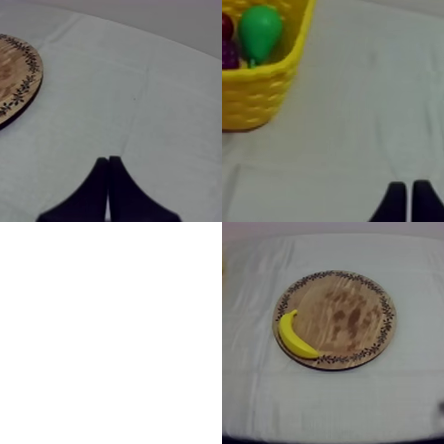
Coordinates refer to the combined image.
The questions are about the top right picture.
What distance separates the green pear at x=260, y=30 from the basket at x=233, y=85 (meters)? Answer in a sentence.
The distance from the green pear at x=260, y=30 to the basket at x=233, y=85 is 0.137 m.
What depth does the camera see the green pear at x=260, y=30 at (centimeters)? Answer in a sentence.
The green pear at x=260, y=30 is at a depth of 47.3 cm.
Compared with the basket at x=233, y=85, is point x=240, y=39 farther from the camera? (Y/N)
Y.
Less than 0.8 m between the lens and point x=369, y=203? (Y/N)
Y.
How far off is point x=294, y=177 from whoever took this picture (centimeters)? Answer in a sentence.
From the viewpoint of this photo, point x=294, y=177 is 41.2 cm away.
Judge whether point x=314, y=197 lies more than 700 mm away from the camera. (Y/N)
N.
